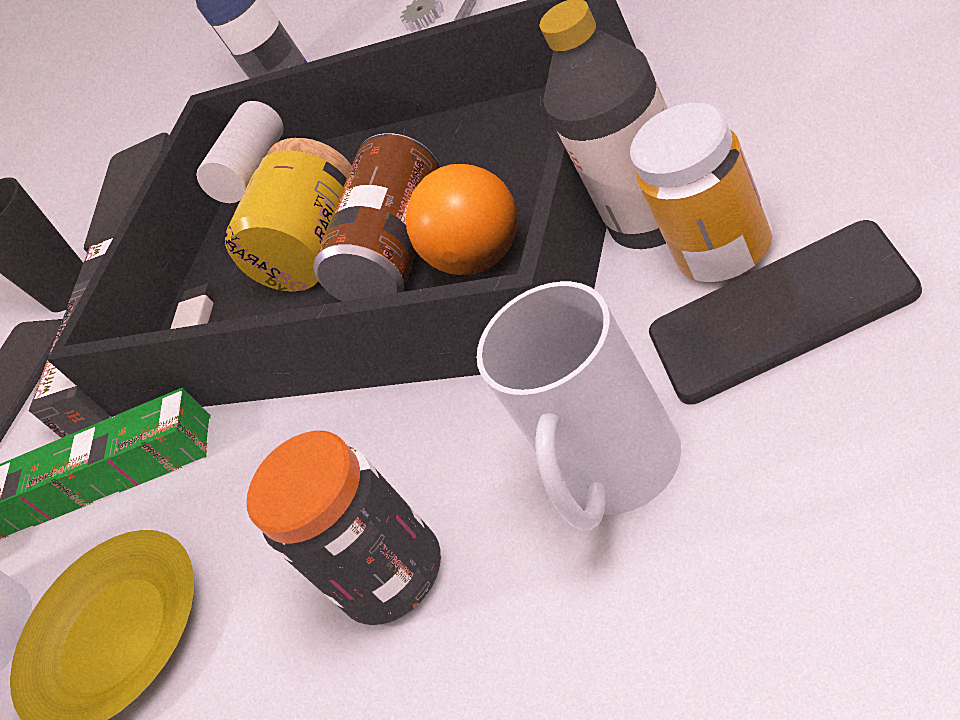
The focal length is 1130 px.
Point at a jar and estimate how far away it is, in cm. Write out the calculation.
Location: (701, 192)
Edges: (667, 109), (734, 276)
Size in the image = sqrt((734 - 667)^2 + (276 - 109)^2) = 180 px
Physical size: about 10.8 cm
Distance from the camera = focal length * physical size / size in the image = 1130 * 10.8 / 180 = 67.8 cm
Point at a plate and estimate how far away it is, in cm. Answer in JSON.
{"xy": [103, 629], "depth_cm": 74.1}
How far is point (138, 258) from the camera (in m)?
0.921
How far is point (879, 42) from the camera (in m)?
0.770
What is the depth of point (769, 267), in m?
0.676
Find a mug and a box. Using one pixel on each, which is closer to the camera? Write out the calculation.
Mug: at (583, 408), depth: about 55.9 cm
Box: at (102, 460), depth: about 80.2 cm
Depths: 55.9 < 80.2
Answer: mug
